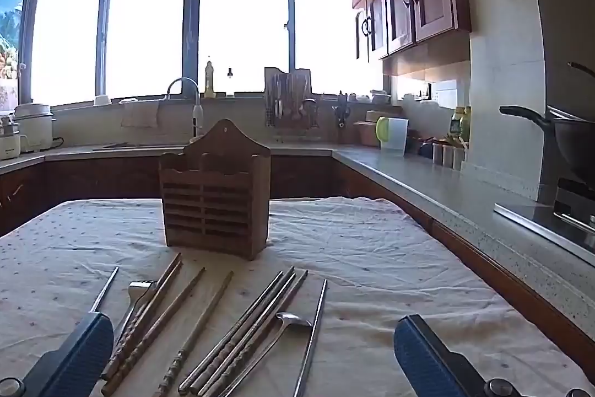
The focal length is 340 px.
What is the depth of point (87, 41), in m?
2.013
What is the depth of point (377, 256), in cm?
46.0
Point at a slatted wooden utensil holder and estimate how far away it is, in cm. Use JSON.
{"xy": [215, 188], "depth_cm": 45.3}
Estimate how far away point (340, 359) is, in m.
0.257
